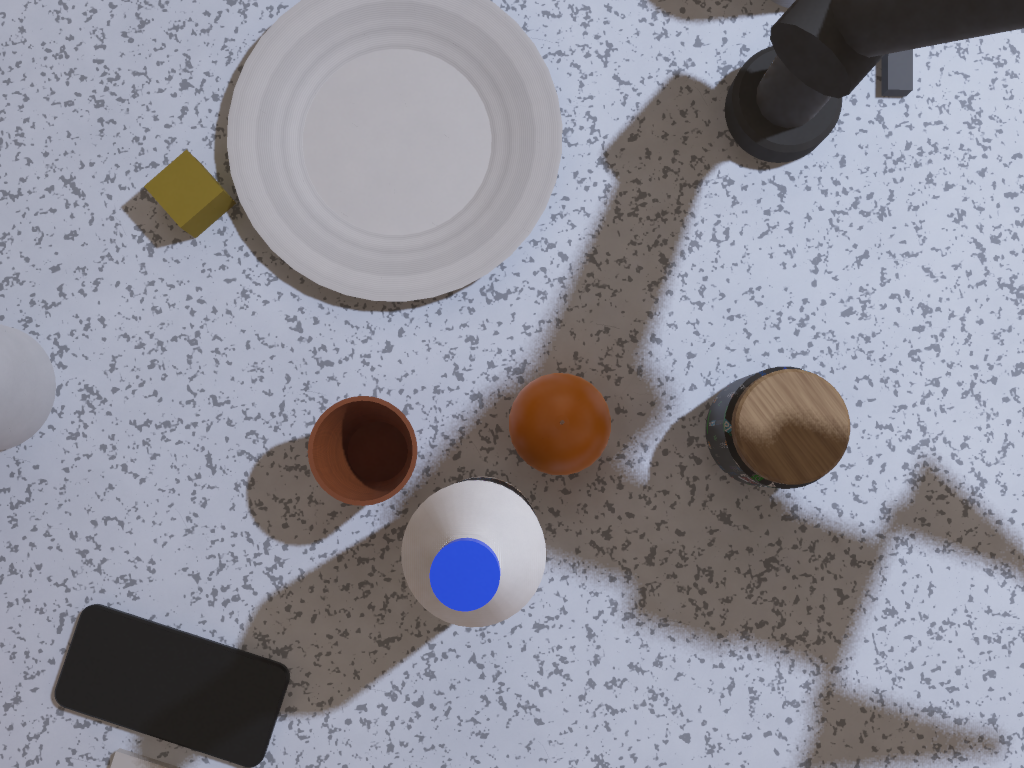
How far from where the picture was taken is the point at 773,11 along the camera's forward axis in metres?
0.818

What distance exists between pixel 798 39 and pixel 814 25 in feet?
0.051

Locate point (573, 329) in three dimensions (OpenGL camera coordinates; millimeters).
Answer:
(43, 38, -803)

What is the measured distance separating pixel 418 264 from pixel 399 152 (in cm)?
8.2

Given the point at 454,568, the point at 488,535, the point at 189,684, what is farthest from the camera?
the point at 189,684

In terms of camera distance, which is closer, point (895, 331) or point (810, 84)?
point (810, 84)

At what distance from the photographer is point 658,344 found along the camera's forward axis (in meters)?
0.802

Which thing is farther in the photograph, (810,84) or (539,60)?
(539,60)

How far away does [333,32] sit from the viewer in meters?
0.805

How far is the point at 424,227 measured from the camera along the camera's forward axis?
80.3cm

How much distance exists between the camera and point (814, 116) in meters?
0.775

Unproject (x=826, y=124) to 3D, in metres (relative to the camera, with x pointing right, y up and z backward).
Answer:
(0.210, 0.174, -0.777)

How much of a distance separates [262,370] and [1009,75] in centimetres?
56.1

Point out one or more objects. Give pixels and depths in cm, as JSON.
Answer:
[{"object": "block", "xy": [897, 74], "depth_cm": 80.0}, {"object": "jar", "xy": [778, 428], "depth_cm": 70.1}]

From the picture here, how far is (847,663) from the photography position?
78.8 cm

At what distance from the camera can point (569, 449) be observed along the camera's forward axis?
2.424 ft

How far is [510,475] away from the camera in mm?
796

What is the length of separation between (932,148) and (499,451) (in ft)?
1.211
